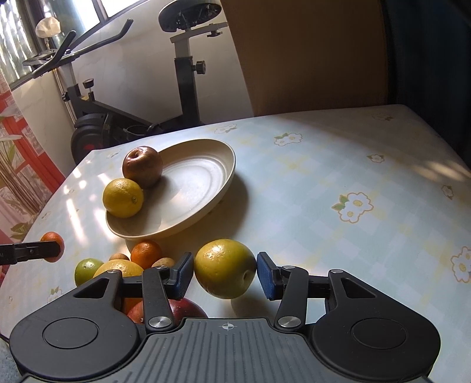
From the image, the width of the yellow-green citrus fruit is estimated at 0.041m.
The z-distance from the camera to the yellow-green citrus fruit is 0.128m.
